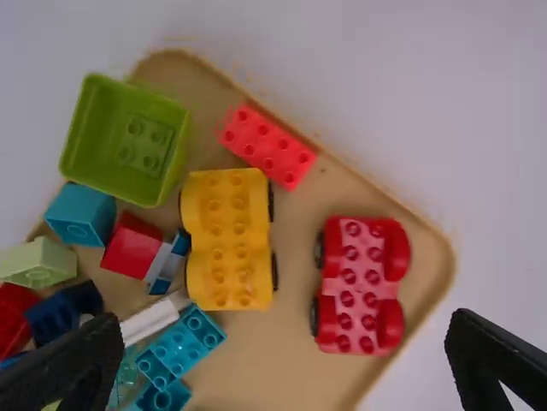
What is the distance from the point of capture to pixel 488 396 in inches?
3.19

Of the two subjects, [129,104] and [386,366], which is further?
[386,366]

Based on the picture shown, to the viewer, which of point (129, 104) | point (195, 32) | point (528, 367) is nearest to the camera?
point (528, 367)

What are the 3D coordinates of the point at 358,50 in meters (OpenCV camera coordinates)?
(0.054, -0.110, 0.231)

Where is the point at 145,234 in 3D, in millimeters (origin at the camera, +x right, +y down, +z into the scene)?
(-88, 17, 218)

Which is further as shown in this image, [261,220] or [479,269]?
[479,269]

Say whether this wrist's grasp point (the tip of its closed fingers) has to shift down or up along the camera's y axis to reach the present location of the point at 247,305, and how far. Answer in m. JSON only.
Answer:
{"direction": "down", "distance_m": 0.029}

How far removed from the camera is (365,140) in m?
0.237

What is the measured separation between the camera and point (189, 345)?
0.766 feet

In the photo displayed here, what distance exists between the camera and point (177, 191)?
236 millimetres

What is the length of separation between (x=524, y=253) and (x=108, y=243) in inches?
11.75

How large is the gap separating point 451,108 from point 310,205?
121 millimetres

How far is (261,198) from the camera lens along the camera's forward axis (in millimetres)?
208

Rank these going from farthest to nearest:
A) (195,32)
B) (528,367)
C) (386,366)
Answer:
(386,366) > (195,32) > (528,367)

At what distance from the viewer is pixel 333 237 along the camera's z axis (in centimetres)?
21.8

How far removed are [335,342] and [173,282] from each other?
0.398 feet

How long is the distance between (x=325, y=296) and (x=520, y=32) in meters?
0.226

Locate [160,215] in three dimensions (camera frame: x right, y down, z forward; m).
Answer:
(-0.086, 0.005, 0.237)

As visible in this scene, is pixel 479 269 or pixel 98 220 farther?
pixel 479 269

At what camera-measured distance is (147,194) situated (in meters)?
0.206

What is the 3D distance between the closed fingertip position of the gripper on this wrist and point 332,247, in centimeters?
12.6

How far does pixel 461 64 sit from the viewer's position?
0.758ft

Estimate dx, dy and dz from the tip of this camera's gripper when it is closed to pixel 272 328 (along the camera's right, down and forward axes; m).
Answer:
(-0.007, 0.056, 0.156)

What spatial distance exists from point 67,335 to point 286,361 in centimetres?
20.7

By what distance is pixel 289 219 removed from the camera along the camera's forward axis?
24.1 cm

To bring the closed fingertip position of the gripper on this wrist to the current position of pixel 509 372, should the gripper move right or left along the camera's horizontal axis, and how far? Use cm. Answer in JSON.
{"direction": "right", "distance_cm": 4.8}

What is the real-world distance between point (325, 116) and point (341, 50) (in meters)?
0.047
